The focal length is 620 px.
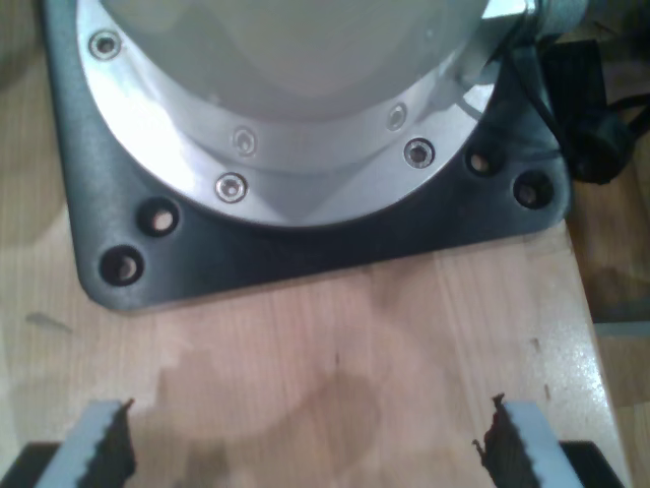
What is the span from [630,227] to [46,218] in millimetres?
943

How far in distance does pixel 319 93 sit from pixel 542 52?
98 millimetres

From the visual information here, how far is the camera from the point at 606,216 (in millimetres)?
950

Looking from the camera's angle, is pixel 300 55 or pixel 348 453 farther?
pixel 348 453

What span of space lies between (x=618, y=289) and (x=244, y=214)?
0.892 meters

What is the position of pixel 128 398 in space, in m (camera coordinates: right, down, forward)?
(-0.056, 0.042, 0.177)

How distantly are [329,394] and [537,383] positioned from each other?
6.2 cm

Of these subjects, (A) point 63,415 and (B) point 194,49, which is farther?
(A) point 63,415

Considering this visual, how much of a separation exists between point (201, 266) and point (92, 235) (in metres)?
0.032

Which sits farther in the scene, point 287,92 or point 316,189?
point 316,189

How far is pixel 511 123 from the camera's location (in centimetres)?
18.9

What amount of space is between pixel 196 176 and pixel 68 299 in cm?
5.2

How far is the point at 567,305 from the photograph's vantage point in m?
0.188

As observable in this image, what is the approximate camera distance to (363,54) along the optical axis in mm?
120

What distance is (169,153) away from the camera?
0.560 feet

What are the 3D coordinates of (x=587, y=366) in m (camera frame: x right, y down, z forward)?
(0.078, 0.035, 0.186)

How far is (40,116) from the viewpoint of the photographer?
18.7cm

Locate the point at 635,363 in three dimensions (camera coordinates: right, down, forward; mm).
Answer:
(452, 168, 915)

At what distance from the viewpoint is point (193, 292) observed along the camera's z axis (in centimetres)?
17.7

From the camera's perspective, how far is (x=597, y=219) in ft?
3.107

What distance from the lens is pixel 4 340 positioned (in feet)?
0.580
